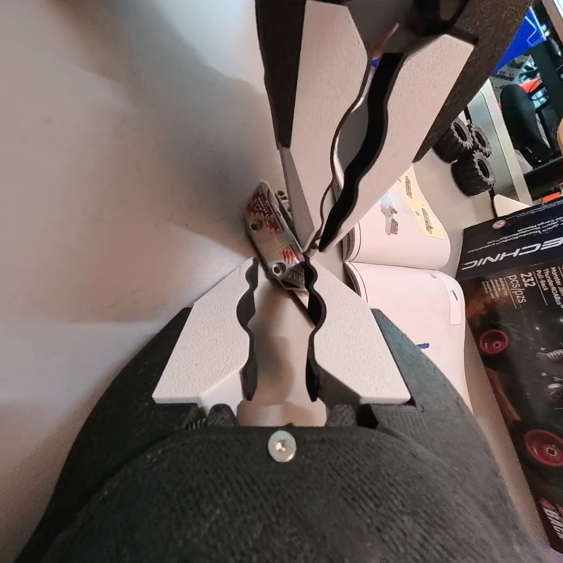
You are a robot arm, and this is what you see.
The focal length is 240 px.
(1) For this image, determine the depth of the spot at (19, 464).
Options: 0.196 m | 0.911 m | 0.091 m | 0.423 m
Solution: 0.091 m
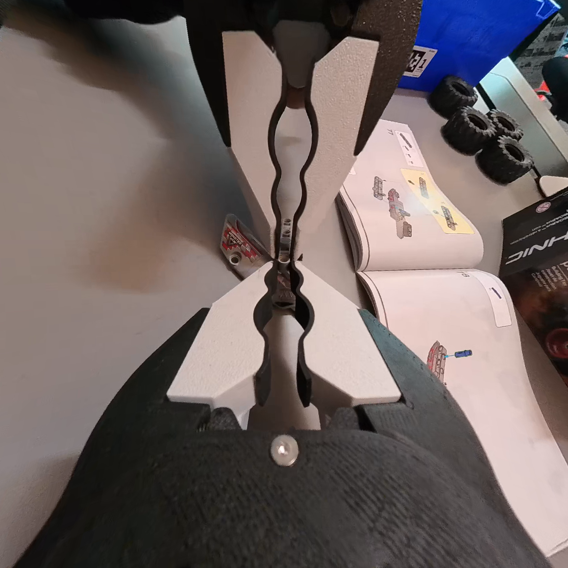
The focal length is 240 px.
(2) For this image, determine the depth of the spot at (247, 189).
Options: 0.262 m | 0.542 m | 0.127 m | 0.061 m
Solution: 0.127 m
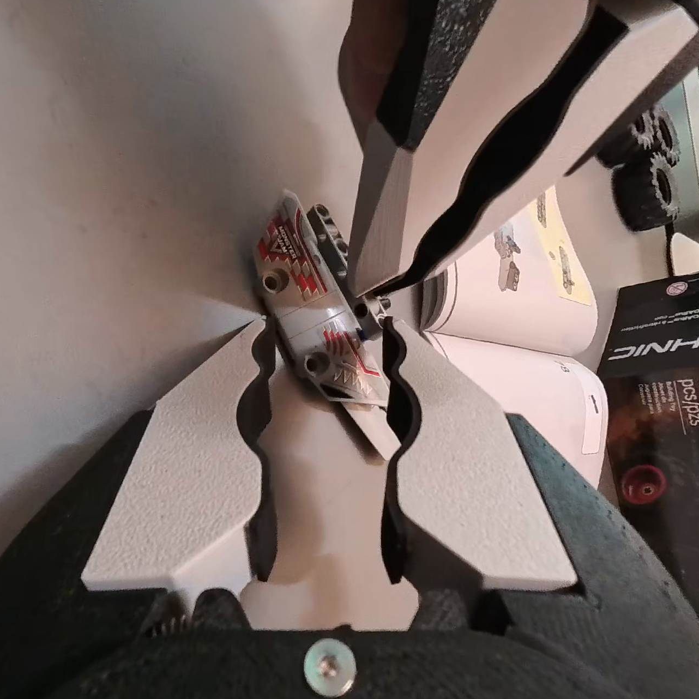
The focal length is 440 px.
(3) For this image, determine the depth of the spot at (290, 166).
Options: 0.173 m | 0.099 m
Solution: 0.173 m
